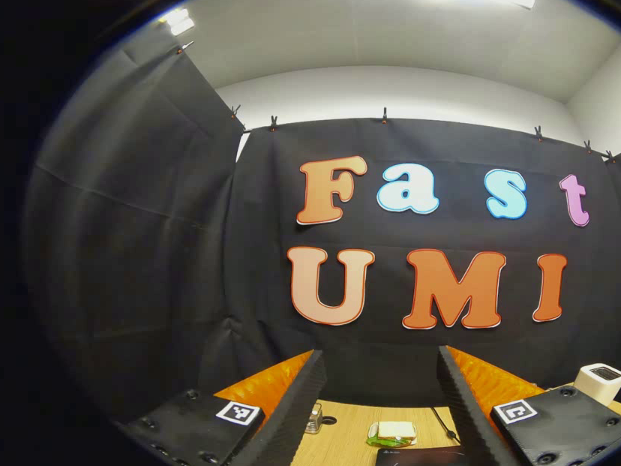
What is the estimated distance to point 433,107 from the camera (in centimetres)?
128.9

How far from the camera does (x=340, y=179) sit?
2.781 feet

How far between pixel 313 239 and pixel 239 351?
0.588 meters

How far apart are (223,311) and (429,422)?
2.847 ft

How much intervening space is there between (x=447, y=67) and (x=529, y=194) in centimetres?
169.5

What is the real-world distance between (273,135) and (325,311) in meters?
0.870

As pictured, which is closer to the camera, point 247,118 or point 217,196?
point 217,196

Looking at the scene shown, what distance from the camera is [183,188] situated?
0.737 metres

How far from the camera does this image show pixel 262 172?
3.209ft

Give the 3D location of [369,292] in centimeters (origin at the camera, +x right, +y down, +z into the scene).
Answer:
(18.5, 21.8, 73.5)

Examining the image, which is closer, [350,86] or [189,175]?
[189,175]

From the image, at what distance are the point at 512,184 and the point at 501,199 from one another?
9.1cm

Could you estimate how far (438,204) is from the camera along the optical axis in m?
0.691

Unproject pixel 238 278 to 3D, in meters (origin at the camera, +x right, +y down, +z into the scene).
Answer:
(-0.291, 0.191, 0.900)

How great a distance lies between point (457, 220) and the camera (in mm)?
655

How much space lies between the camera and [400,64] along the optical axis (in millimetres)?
1515

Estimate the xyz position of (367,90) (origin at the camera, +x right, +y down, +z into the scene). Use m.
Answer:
(0.340, -1.218, 1.467)

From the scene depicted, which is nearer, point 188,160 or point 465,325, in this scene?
point 465,325

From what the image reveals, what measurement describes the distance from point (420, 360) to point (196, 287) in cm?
82.2

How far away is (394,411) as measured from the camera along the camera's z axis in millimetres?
574

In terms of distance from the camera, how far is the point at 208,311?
79.1cm
